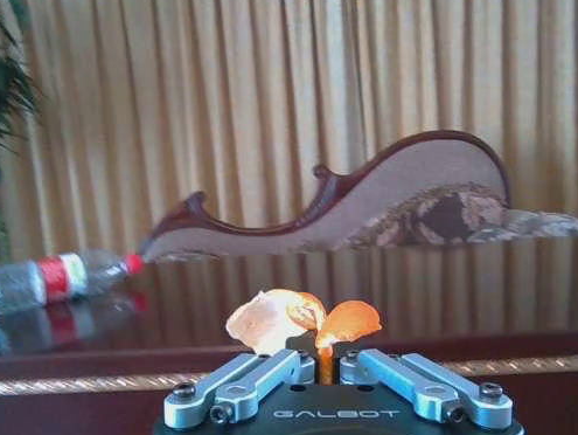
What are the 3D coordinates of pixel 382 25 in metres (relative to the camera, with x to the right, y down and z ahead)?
(0.499, -1.021, 2.460)

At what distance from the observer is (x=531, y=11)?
2.392m

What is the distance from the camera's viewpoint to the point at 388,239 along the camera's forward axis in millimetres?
1723

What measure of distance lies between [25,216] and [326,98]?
1.850 meters

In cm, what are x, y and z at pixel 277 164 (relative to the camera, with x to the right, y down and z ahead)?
(-6.2, -29.3, 255.8)

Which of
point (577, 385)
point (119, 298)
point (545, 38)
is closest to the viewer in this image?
point (577, 385)

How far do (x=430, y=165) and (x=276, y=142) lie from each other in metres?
0.926

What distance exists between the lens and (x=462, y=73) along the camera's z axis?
2.462m

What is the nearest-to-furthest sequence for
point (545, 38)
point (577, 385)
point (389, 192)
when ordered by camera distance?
point (577, 385), point (389, 192), point (545, 38)

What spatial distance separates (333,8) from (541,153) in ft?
4.460

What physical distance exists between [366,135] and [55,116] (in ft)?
5.714

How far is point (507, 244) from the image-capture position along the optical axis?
76.3 cm

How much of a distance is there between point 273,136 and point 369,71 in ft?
2.023

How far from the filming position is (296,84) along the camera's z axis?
248.6cm

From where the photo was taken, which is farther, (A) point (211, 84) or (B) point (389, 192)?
(A) point (211, 84)

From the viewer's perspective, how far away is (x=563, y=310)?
46.4 cm

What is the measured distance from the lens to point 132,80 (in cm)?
256.9

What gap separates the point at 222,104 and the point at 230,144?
0.714ft

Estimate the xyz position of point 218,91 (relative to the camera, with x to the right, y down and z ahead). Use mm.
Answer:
(-380, -685, 2539)

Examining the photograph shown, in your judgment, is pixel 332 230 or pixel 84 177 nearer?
pixel 332 230

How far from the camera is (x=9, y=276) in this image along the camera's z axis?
0.603 m

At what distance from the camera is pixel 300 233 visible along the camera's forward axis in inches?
79.76

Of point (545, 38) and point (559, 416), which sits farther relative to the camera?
point (545, 38)
